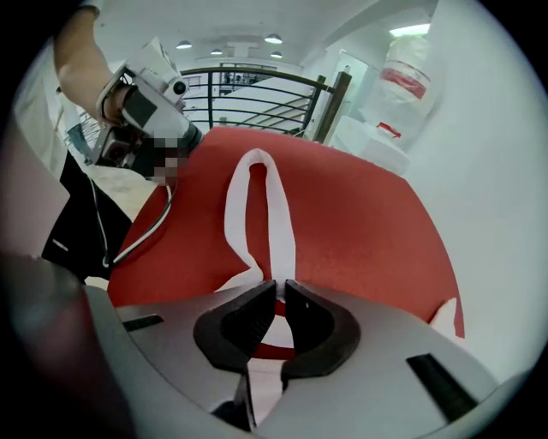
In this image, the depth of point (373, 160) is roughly forty-two centimetres.
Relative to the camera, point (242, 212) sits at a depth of sixteen centimetres.
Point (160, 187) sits sixteen centimetres from the camera.
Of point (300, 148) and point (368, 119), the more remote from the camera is point (368, 119).
